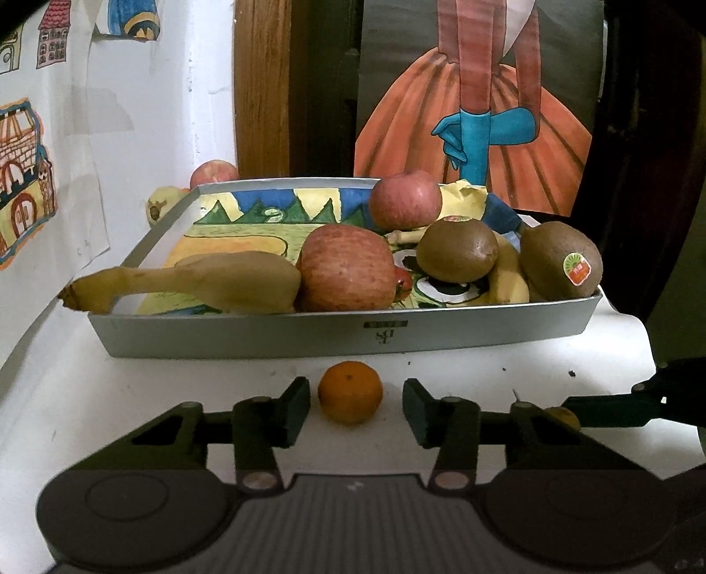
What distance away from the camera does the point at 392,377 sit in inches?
7.16

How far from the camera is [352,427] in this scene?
0.155 m

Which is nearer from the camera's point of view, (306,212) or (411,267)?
(411,267)

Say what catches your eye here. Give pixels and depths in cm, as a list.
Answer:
- tangerine (350, 392): 14.7 cm

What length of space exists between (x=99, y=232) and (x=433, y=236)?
0.962ft

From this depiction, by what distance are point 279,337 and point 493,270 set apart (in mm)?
161

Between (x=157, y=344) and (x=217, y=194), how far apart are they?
0.820 feet

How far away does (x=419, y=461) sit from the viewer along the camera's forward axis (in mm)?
140

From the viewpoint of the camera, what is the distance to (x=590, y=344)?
206mm

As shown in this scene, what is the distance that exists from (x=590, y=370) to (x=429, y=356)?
0.403 feet

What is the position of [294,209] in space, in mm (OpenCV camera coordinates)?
(-71, -112, 362)

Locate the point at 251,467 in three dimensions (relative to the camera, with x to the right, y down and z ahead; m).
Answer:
(-0.023, 0.035, 0.064)

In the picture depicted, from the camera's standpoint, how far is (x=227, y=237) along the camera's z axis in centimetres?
30.7

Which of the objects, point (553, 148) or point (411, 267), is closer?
point (411, 267)

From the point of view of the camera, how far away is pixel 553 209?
722 millimetres

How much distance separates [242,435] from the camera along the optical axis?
79 millimetres

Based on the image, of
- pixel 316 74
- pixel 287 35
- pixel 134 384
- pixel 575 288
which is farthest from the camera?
pixel 316 74

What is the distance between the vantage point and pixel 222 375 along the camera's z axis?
0.570 ft
